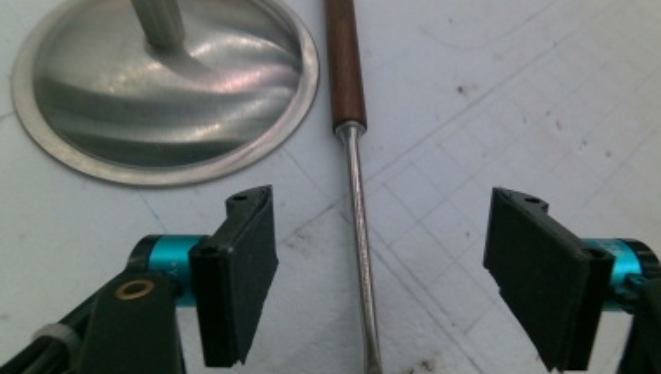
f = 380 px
Operator: How much farther away does point (x=527, y=42) sit than point (x=576, y=253)?
1. 17 centimetres
2. 11 centimetres
Robot: 1
Operator: Estimate depth: point (x=35, y=313).
1. 22 centimetres
2. 14 centimetres
Robot: 2
Operator: How far is point (x=487, y=308) away from point (x=527, y=42)?
1. 18 centimetres
2. 29 centimetres
3. 11 centimetres
Robot: 1
